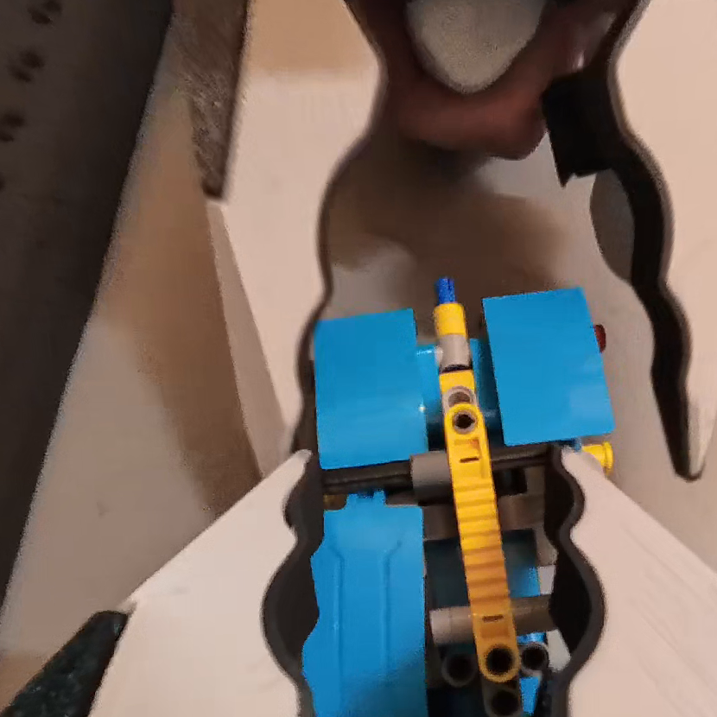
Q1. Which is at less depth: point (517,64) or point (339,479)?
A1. point (339,479)

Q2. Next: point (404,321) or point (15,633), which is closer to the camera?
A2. point (404,321)

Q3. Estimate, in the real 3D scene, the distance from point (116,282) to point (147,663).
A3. roughly 7.1 inches

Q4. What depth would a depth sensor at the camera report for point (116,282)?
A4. roughly 9.6 inches

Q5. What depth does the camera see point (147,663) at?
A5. roughly 3.2 inches

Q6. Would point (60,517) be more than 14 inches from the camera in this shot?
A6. no

